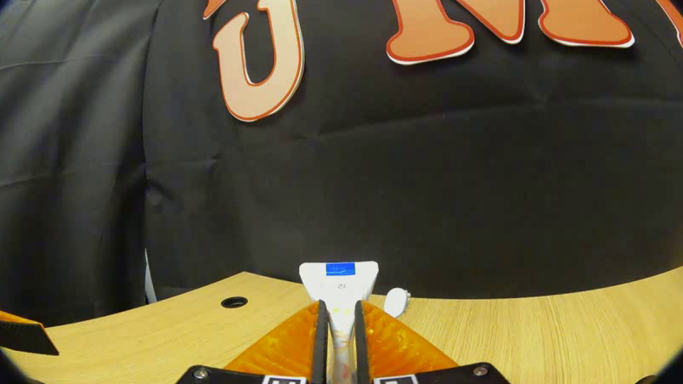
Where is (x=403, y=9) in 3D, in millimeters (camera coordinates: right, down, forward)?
(86, -278, 283)

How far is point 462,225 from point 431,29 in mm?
295

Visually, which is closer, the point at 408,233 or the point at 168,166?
the point at 408,233

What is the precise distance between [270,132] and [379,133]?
219mm

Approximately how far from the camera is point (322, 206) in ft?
1.498

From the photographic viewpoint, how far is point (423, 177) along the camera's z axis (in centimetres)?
34.9

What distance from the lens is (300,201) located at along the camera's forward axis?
1.584ft

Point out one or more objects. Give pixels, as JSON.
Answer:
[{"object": "white slender toothbrush", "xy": [396, 301]}]

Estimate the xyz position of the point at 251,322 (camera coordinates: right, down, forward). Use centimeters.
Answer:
(-14.9, 25.0, 39.3)

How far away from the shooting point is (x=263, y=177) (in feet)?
1.715

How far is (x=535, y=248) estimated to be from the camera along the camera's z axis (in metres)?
0.286

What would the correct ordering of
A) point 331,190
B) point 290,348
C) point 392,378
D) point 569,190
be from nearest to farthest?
point 392,378, point 290,348, point 569,190, point 331,190

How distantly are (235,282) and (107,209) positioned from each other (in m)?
0.451

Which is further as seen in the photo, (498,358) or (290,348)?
(498,358)

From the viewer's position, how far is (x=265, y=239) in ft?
1.862

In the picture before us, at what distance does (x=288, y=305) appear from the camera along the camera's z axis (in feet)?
1.486

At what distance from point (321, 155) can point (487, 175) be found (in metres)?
0.251

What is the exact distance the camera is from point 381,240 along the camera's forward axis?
0.412 m
